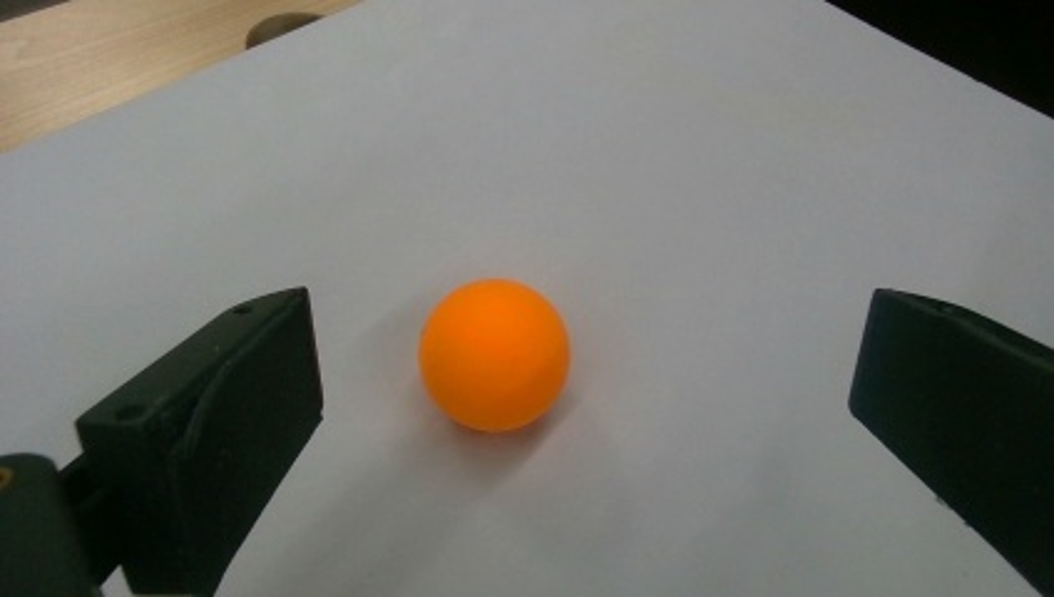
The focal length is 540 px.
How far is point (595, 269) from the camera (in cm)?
19.1
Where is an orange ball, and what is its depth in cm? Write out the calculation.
Location: (495, 356)
Edges: (418, 355), (570, 355)
Span in the image = 570 - 418 = 152 px
Actual span ≈ 3.9 cm
Depth = focal length * actual span / span in the image = 540 * 3.9 / 152 = 13.9 cm
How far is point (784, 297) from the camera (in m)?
0.197
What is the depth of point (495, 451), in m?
0.153
